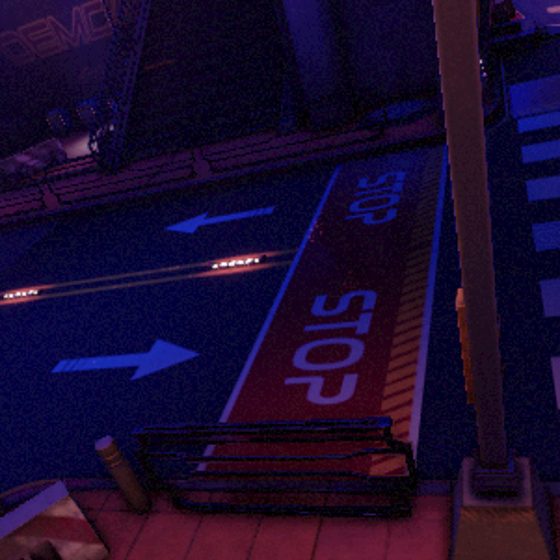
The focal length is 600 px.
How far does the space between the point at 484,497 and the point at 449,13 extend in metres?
3.37

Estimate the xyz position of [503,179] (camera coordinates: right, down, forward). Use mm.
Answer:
(4307, -1814, 12165)

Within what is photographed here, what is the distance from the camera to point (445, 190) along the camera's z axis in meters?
12.5

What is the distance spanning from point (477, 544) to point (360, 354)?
157 inches

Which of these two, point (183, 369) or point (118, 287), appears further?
point (118, 287)

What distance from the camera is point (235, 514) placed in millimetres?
6082

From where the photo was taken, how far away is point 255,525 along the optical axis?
5.87 metres

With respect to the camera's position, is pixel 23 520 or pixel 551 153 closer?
pixel 23 520

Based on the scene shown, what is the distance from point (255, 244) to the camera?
12.8 m

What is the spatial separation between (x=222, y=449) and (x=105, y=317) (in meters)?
5.38

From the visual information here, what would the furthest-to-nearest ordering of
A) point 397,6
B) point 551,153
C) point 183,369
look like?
point 397,6, point 551,153, point 183,369

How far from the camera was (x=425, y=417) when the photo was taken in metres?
6.91

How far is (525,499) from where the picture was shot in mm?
4391

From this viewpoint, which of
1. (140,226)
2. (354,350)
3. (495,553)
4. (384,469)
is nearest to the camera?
(495,553)

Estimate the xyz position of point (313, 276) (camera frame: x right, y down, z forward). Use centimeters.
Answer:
(58, 2, 1085)

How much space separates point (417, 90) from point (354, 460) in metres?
14.1

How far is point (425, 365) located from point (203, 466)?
3160 mm

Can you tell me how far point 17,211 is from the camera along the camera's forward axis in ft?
66.9

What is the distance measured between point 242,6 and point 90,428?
18.5m

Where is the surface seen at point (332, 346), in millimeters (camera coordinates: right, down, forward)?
(756, 1041, 8732)

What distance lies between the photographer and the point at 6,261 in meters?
16.7

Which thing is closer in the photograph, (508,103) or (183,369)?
(183,369)

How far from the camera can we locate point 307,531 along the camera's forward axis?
564cm
